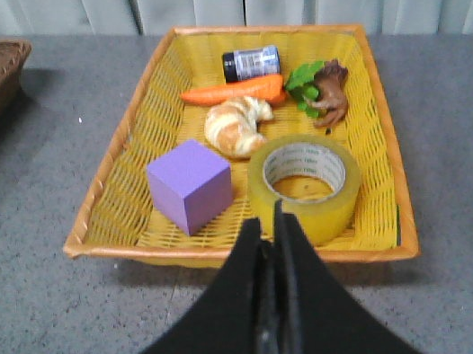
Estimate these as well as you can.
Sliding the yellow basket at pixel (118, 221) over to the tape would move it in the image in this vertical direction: up.
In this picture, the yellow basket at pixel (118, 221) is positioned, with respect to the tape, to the left.
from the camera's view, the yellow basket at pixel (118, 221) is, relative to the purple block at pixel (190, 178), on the left.
